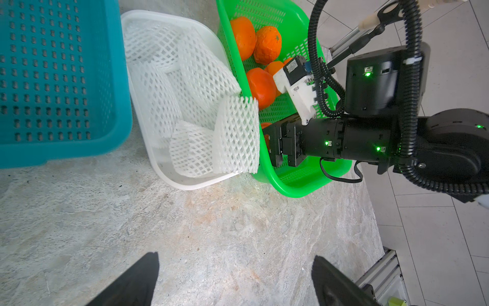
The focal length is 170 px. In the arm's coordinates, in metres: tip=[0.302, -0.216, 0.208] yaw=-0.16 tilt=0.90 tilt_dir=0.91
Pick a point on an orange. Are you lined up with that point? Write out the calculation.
Orange: at (242, 26)
Where the gripper would land if lowered vertically: (170, 231)
Error right in the picture: about 0.079 m
Error up in the picture: about 0.342 m
Picture right, in the arm's axes = (cos(yaw), sin(yaw)) = (cos(-0.16), sin(-0.16)) = (0.987, -0.159)
Picture up, in the arm's axes = (-sin(yaw), cos(yaw)) = (0.159, 0.987)
Move = error right * picture right + error up * picture up = 0.079 * (0.987, -0.159) + 0.342 * (0.159, 0.987) = (0.132, 0.325) m
New position = tip + move = (0.302, -0.216) + (0.132, 0.325) = (0.434, 0.109) m
Length of the move = sqrt(0.132^2 + 0.325^2) = 0.351 m
Lined up (within 0.02 m)? 0.351 >= 0.02, so no
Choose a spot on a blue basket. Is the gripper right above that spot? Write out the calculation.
Blue basket: at (67, 115)
Where the gripper would land if lowered vertically: (170, 231)
Error right in the picture: about -0.143 m
Error up in the picture: about 0.138 m
Picture right, in the arm's axes = (cos(yaw), sin(yaw)) = (cos(-0.16), sin(-0.16)) = (0.987, -0.159)
Picture up, in the arm's axes = (-sin(yaw), cos(yaw)) = (0.159, 0.987)
Move = error right * picture right + error up * picture up = -0.143 * (0.987, -0.159) + 0.138 * (0.159, 0.987) = (-0.119, 0.159) m
New position = tip + move = (0.302, -0.216) + (-0.119, 0.159) = (0.183, -0.057) m
Length of the move = sqrt((-0.119)^2 + 0.159^2) = 0.199 m
Lined up (within 0.02 m)? 0.199 >= 0.02, so no
